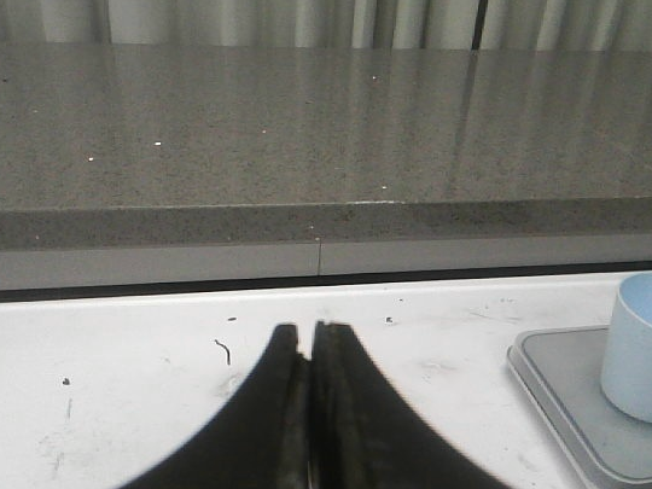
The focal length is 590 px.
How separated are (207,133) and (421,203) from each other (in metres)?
0.281

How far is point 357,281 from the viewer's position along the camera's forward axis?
0.622 m

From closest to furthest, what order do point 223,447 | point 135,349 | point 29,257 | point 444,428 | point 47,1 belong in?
1. point 223,447
2. point 444,428
3. point 135,349
4. point 29,257
5. point 47,1

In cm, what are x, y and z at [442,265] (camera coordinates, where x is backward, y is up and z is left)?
(-61.8, -2.1, -12.1)

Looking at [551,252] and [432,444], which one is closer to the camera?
[432,444]

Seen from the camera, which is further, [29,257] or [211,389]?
[29,257]

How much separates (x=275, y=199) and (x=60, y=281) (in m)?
0.218

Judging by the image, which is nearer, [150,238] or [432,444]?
[432,444]

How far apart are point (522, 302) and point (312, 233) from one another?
22.0 cm

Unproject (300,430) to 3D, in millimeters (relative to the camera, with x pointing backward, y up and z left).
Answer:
(-85, -26, 4)

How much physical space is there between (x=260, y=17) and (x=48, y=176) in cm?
65.9

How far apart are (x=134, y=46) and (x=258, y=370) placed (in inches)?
42.48

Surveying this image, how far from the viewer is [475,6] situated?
112.7 cm

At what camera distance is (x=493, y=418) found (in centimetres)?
45.9

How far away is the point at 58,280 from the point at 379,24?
81.8cm

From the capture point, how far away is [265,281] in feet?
1.967

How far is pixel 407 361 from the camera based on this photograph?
510 mm

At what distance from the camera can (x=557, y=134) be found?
74.7cm

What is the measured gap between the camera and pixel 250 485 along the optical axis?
6.6cm

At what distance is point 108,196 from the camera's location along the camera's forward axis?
1.771ft

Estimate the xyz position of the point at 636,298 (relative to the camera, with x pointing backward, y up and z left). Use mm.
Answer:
(-413, -37, -213)

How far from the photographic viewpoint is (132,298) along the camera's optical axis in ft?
1.860

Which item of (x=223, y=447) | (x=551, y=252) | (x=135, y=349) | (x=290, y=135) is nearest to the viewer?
(x=223, y=447)
